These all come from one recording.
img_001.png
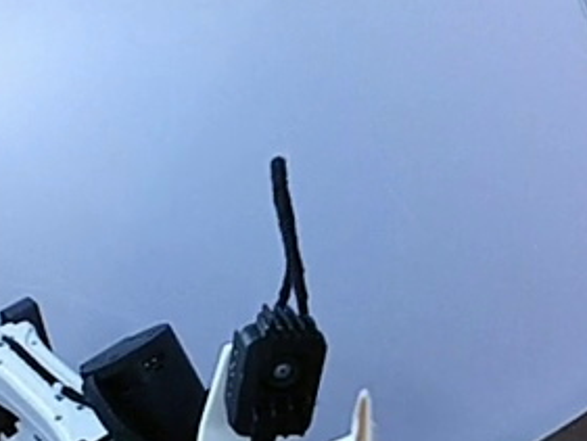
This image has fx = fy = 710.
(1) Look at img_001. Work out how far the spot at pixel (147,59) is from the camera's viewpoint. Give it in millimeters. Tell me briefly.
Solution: Roughly 755 mm.
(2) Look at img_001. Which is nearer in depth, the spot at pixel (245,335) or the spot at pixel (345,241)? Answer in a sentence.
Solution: The spot at pixel (245,335) sits closer.
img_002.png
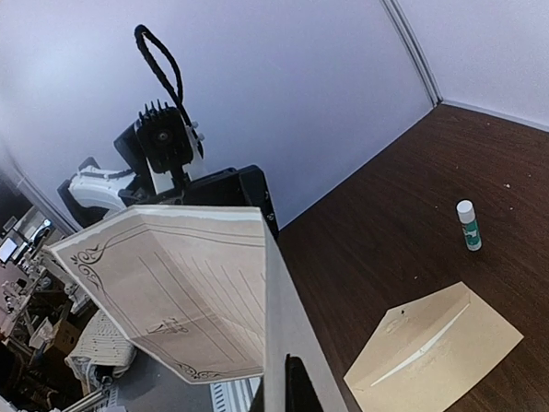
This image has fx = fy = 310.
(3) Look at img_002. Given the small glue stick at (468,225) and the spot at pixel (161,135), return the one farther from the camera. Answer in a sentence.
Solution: That's the small glue stick at (468,225).
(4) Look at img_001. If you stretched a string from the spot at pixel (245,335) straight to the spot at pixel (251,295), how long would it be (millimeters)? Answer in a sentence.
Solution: That's roughly 509 mm.
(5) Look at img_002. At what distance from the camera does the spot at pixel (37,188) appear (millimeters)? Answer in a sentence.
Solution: I'd say 622 mm.
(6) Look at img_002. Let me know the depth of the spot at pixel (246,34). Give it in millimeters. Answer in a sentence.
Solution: The spot at pixel (246,34) sits about 628 mm away.
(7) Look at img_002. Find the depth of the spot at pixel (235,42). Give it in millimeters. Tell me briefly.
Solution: Roughly 630 mm.
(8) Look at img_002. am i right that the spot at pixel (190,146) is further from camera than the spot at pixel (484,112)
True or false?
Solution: False.
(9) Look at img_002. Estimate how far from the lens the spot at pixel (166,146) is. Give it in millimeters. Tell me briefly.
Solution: Close to 222 mm.
